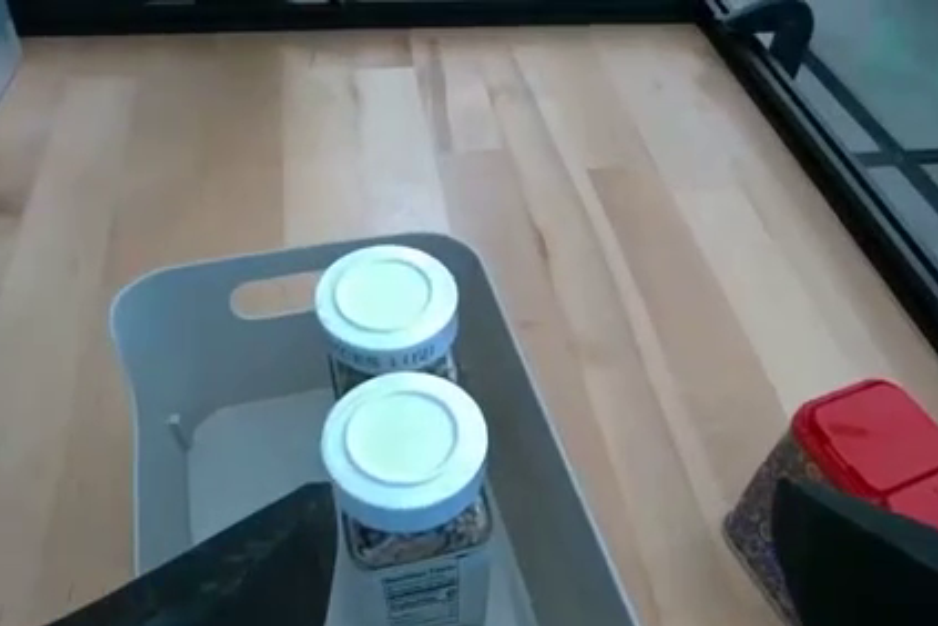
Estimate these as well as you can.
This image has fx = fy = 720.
What's the left/right, up/down, in/out move that gets the jaws onto the white-lidded jar at (386, 289)? A rough figure will do.
Answer: Left 2 inches, up 0 inches and forward 5 inches.
